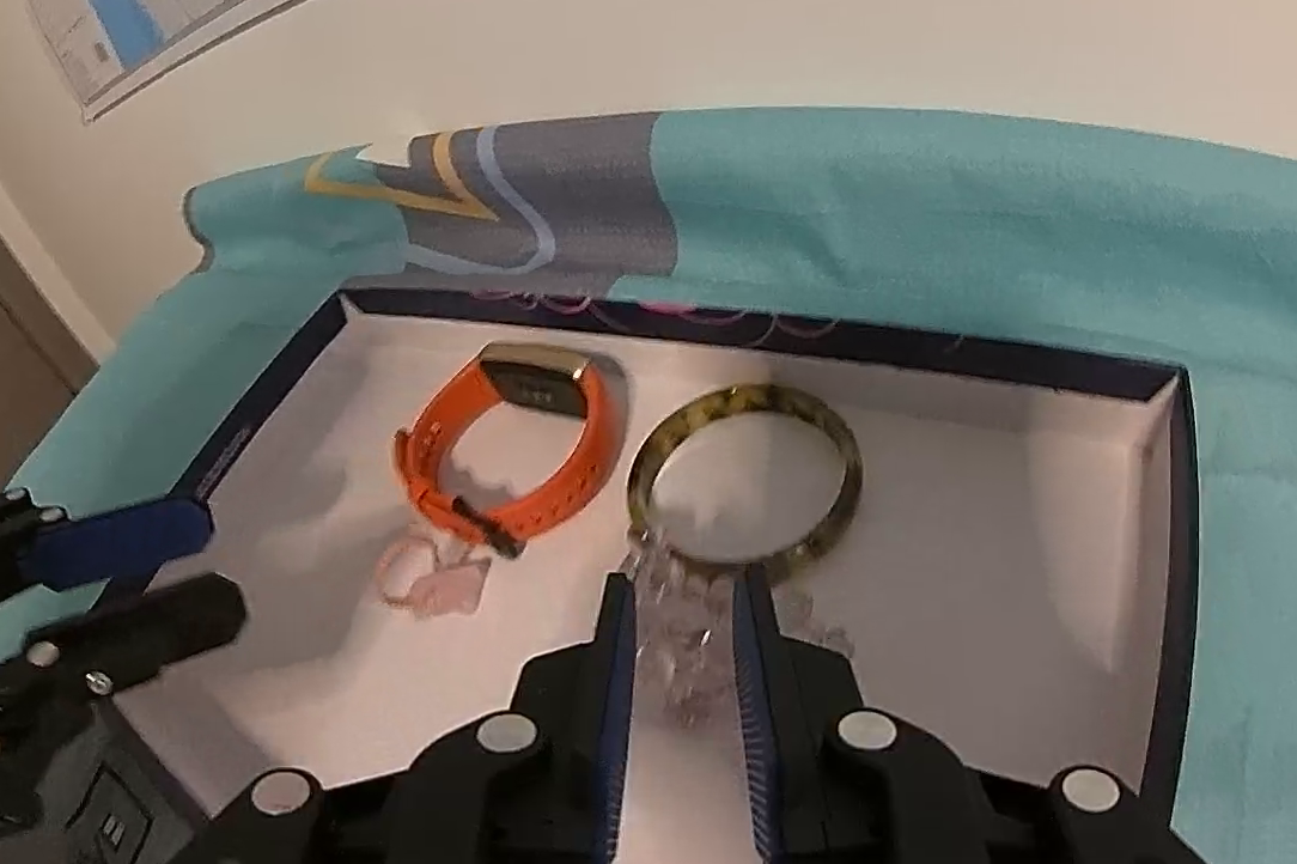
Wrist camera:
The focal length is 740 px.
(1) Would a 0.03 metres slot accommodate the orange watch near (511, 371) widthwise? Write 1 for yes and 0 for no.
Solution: 0
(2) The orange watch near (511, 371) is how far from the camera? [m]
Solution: 0.222 metres
